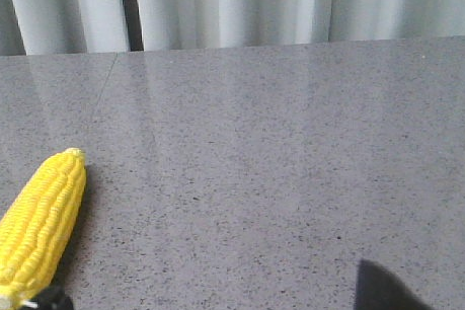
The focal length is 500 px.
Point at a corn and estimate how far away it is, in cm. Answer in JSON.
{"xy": [15, 264], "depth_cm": 31.6}
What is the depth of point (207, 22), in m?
0.720
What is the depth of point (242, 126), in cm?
53.8
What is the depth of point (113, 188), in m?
0.454
